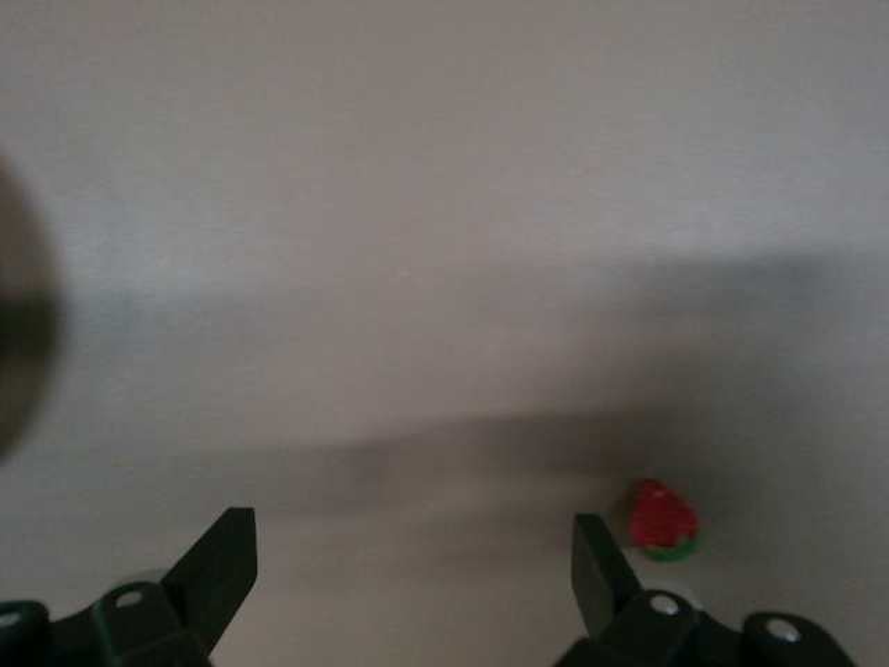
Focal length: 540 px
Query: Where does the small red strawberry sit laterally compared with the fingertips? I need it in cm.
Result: 11.0 right
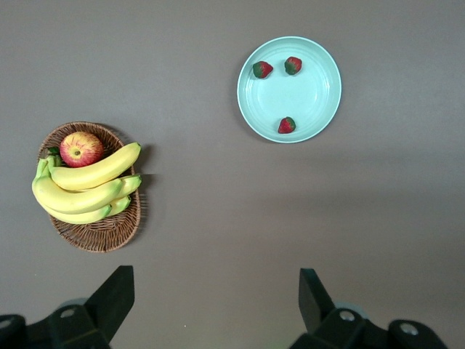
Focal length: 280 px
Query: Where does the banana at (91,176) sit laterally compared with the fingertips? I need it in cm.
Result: 25.8 left
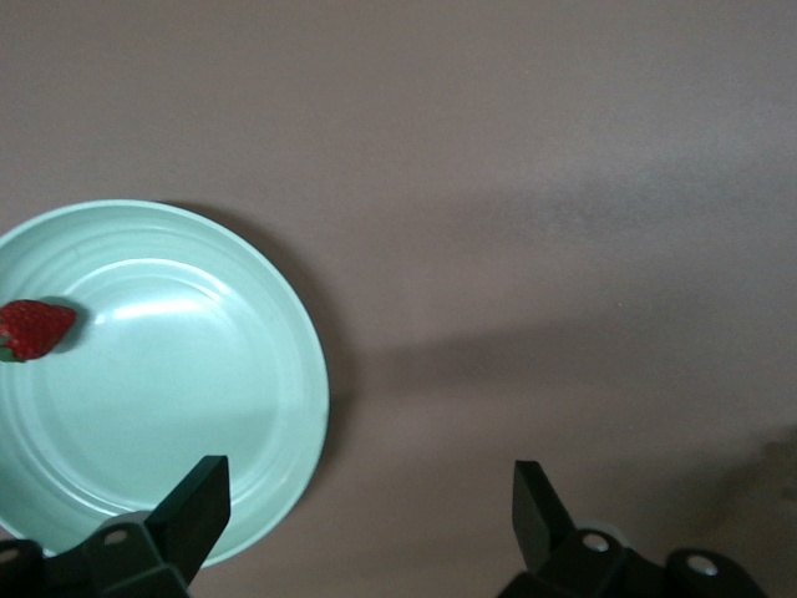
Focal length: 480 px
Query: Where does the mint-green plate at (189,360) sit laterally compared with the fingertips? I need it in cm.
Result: 10.7 left
